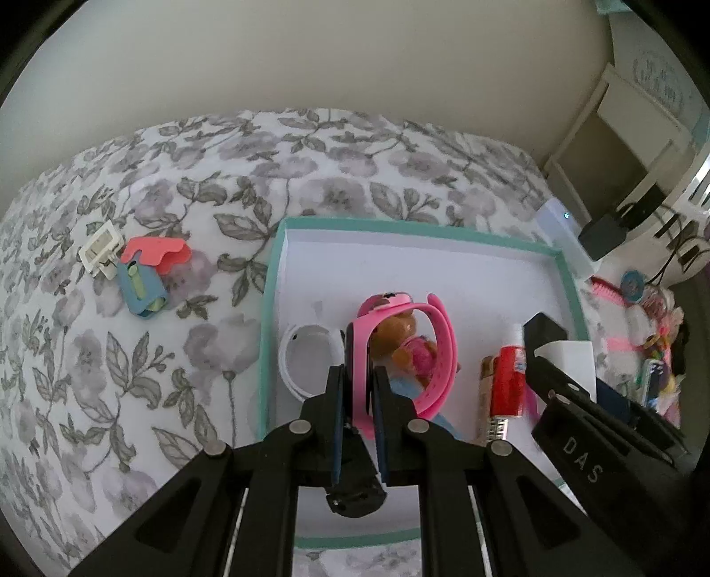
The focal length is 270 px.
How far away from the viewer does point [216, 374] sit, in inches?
7.0
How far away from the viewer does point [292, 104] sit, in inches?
13.4
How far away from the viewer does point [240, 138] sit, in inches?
11.1
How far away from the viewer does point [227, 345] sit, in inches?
7.4
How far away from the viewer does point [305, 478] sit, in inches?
2.5
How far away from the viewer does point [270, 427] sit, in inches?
6.1
